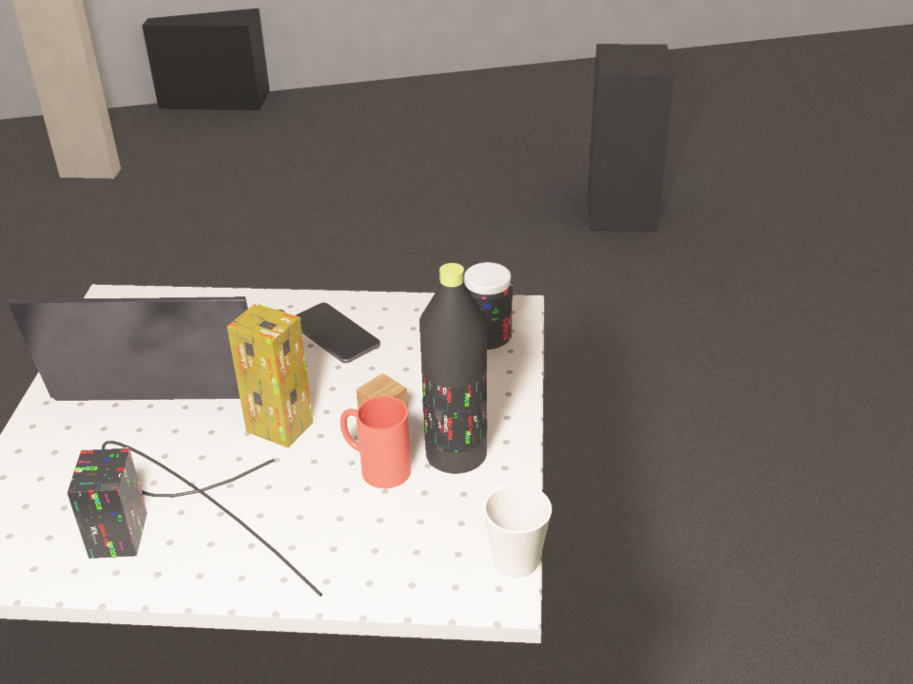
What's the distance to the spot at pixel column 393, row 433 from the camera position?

1.42 m.

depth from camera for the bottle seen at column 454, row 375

1.39 m.

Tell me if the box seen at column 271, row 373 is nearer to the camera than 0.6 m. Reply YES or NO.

NO.

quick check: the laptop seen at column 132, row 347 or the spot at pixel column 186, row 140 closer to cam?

The laptop seen at column 132, row 347.

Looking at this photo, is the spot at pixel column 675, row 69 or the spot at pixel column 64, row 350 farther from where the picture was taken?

The spot at pixel column 675, row 69.

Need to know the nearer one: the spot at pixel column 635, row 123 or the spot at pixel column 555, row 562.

The spot at pixel column 555, row 562.

